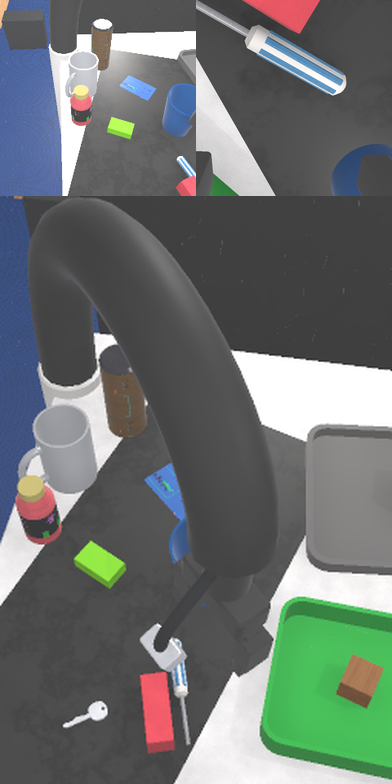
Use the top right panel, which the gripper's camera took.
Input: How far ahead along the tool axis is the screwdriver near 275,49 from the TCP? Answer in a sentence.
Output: The along-axis distance from the fingertips to the screwdriver near 275,49 works out to 1.2 in.
